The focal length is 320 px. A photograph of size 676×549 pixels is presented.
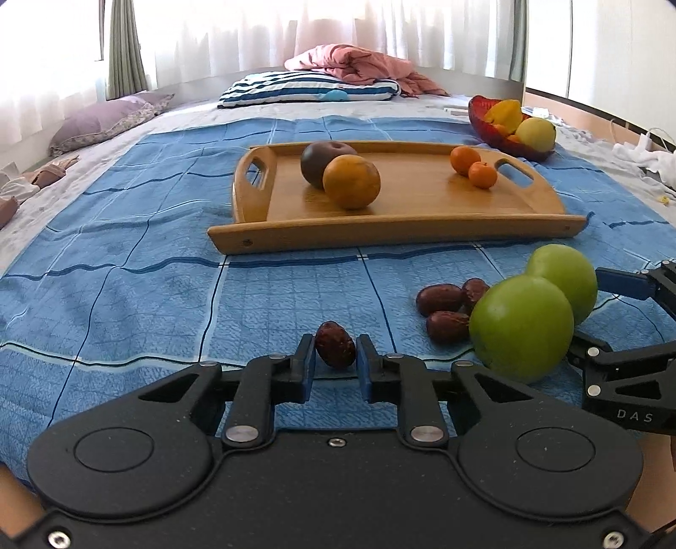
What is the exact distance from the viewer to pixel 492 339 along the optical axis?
0.447ft

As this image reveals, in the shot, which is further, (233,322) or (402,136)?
(402,136)

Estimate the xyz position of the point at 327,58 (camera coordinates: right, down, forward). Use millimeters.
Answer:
(-35, -813, 1044)

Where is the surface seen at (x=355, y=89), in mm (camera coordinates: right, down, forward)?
(70, -659, 1046)

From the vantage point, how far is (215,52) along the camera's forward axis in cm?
131.7

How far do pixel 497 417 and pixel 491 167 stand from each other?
0.357m

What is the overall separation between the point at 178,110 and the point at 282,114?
83.3cm

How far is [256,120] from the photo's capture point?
62.5cm

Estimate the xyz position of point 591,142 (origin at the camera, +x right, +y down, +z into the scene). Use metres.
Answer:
(0.909, -0.444, 0.783)

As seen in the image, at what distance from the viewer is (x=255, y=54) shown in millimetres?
1367

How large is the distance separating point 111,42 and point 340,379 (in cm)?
183.1

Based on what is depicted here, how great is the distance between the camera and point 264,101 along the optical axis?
106.7 centimetres

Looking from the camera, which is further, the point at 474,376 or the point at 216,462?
the point at 474,376

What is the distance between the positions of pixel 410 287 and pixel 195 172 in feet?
1.138

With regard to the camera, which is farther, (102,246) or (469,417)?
(102,246)

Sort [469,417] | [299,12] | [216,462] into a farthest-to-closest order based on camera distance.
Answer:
[299,12]
[469,417]
[216,462]

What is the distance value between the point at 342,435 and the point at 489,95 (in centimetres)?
211.6

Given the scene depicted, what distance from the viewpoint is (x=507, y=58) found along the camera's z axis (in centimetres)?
143.6

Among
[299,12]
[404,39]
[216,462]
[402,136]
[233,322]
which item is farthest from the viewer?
[404,39]

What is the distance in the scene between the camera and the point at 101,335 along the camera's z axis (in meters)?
0.171

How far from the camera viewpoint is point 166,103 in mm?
1309

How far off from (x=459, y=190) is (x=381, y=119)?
0.411 meters

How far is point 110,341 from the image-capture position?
0.166m
